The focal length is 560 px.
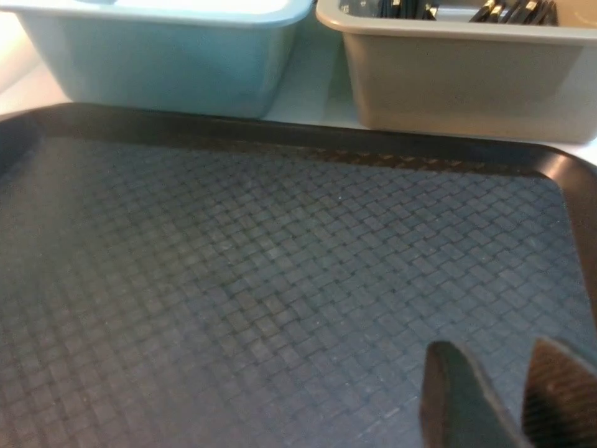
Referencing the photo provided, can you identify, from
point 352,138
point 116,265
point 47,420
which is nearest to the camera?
point 47,420

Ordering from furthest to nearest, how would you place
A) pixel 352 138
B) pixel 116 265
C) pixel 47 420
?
pixel 352 138, pixel 116 265, pixel 47 420

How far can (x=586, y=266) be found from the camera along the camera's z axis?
315mm

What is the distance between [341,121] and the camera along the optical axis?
0.440 m

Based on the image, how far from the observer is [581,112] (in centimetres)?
39.0

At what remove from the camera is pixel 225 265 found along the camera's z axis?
321 mm

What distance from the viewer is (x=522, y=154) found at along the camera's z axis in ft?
1.273

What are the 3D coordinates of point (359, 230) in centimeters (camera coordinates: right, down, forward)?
(3.7, 0.4, 34.4)

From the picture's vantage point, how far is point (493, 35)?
338 millimetres

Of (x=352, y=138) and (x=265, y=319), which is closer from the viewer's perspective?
(x=265, y=319)

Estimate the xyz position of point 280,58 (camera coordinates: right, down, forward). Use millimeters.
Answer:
(-13, -124, 426)

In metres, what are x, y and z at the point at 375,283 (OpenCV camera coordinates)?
(0.042, 0.033, 0.311)

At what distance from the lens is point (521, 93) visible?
37.3 centimetres

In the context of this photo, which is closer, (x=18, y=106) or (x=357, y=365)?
(x=357, y=365)

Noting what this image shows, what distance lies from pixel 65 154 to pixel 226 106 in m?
0.121

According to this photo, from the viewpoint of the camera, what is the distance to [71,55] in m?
0.409

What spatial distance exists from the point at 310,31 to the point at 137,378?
408 mm

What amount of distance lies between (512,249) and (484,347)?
0.254 ft

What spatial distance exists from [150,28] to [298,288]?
20.2 cm

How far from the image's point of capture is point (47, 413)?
25.1cm

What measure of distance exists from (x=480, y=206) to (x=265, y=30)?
180 millimetres

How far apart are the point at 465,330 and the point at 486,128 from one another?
0.173 m
